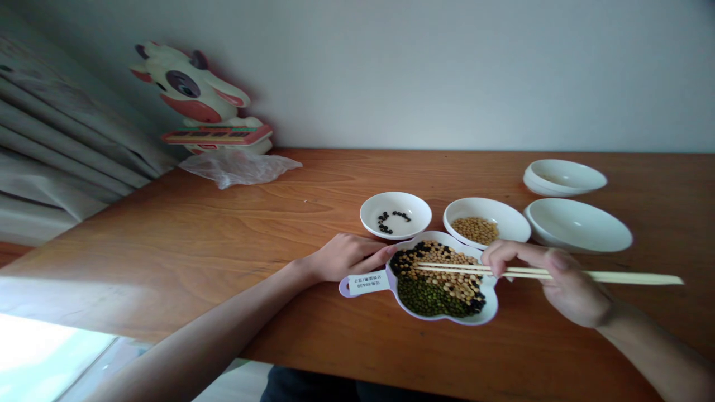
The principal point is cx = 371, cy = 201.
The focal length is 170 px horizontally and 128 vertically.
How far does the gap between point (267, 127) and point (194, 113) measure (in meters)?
0.158

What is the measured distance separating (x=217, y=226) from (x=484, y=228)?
0.513 meters

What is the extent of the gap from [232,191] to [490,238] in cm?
57.5

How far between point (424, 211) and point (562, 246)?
0.194 metres

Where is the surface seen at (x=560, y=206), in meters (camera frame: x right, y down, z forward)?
(0.316, 0.011, 0.290)

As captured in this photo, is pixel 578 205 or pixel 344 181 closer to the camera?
pixel 578 205

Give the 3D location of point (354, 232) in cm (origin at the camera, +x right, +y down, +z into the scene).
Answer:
(-3.2, 7.6, 32.3)

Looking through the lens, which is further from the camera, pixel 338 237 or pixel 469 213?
pixel 469 213

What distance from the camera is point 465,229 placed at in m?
0.302

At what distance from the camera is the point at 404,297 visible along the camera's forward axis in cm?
22.1

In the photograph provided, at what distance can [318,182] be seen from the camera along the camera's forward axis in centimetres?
43.7

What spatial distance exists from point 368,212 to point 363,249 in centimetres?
9.2

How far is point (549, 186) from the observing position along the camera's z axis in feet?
1.085

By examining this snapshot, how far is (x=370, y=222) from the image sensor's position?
0.312 m

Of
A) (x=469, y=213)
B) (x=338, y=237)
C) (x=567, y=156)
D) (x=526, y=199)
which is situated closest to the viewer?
(x=338, y=237)

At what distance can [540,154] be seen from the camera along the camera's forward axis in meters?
0.470

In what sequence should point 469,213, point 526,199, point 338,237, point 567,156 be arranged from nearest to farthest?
point 338,237
point 469,213
point 526,199
point 567,156

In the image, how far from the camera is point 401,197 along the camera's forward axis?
12.23 inches

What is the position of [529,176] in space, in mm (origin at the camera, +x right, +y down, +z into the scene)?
(325, -70, 356)

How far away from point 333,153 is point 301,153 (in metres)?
0.102

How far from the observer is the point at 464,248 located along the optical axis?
0.259 meters

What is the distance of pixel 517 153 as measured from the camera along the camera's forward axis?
1.569ft
